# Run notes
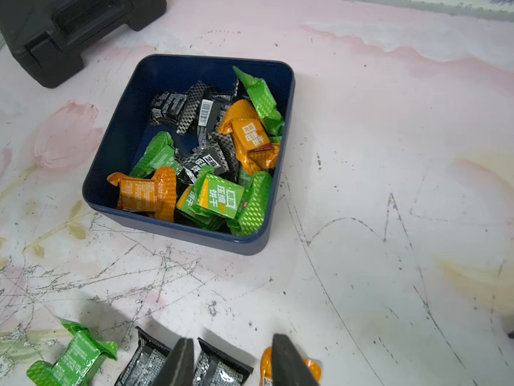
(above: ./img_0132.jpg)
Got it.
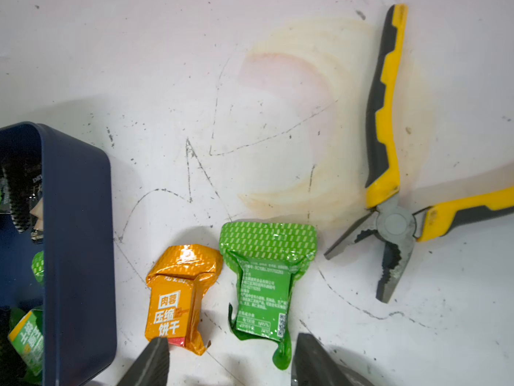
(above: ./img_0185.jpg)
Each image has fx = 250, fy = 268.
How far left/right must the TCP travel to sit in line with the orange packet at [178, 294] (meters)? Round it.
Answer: Close to 0.04 m to the left.
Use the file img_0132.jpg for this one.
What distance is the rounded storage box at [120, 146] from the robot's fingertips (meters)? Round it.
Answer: Around 0.25 m to the rounded storage box at [120, 146].
